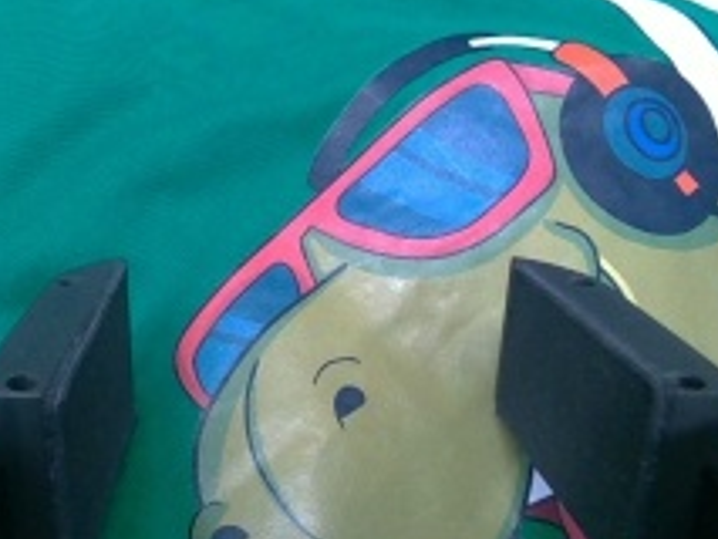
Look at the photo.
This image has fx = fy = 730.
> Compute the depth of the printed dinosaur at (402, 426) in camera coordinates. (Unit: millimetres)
Close to 112 millimetres.
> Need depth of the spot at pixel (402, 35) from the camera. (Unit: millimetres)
Roughly 159 millimetres from the viewpoint.
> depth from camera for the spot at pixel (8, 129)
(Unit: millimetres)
It's about 134 millimetres away.
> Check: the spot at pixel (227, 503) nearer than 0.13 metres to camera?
yep
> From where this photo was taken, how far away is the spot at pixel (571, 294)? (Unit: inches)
Roughly 3.7 inches.
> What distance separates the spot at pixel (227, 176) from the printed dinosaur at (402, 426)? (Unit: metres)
I get 0.056 metres.
